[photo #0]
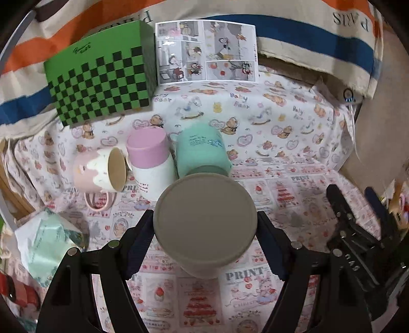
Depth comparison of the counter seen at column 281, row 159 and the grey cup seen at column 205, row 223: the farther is the counter.
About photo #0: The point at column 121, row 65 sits 15.4 centimeters from the camera.
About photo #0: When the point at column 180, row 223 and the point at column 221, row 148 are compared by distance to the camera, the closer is the point at column 180, row 223.
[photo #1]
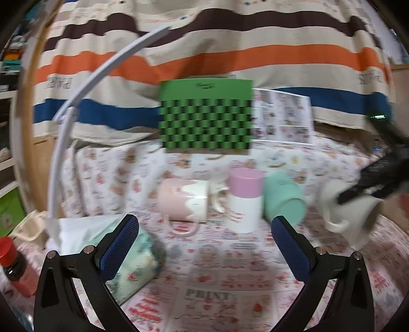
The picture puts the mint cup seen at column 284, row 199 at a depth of 24.4 centimeters.
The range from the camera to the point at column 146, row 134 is 36.9 centimeters.
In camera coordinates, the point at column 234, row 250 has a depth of 22.7 centimeters.
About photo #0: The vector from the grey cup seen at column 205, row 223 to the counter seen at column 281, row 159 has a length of 32.5 centimeters.
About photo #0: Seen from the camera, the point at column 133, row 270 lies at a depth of 6.5 centimeters.
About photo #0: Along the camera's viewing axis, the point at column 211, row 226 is 9.3 centimeters out.
